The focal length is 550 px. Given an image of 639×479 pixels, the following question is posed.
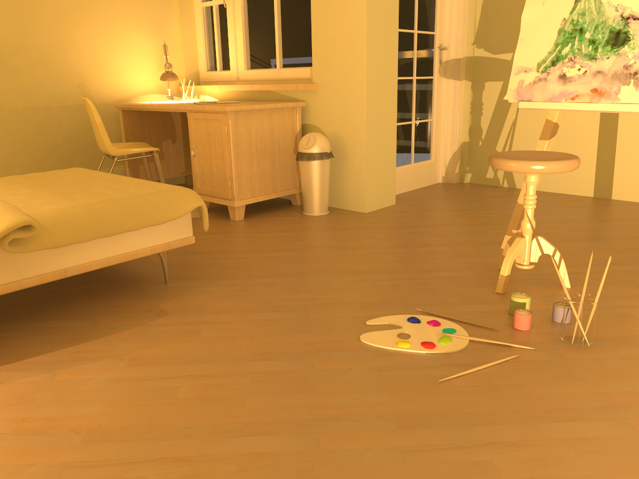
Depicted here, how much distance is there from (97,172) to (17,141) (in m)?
1.44

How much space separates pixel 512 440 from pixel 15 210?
1676mm

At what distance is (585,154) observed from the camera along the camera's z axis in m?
4.01

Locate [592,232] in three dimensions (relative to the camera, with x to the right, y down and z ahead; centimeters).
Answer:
(154, -4, 312)

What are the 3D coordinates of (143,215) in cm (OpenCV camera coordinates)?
(-70, -10, 222)

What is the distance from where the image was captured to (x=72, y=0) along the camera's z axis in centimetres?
399

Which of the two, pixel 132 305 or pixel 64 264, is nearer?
pixel 64 264

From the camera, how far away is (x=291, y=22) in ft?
13.1

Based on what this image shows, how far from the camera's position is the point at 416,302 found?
2214 mm

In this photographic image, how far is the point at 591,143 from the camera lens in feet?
13.0

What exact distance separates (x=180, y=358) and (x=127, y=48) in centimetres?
335

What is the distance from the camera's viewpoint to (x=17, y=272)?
1941 mm

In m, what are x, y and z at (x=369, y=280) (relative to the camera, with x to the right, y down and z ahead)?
(0.22, 0.18, 2.47)

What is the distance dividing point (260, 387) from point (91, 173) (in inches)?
69.8

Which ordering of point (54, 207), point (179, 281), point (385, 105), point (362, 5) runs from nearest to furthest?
point (54, 207) → point (179, 281) → point (362, 5) → point (385, 105)

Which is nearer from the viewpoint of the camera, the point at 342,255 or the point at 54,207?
the point at 54,207

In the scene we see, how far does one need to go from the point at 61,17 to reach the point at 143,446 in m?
3.62

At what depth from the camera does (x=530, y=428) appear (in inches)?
55.4

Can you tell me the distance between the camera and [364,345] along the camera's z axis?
1.87 metres

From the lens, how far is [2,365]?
5.86 feet

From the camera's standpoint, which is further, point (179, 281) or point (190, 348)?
point (179, 281)

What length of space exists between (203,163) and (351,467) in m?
2.73

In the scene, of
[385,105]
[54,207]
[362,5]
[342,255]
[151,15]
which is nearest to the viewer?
[54,207]
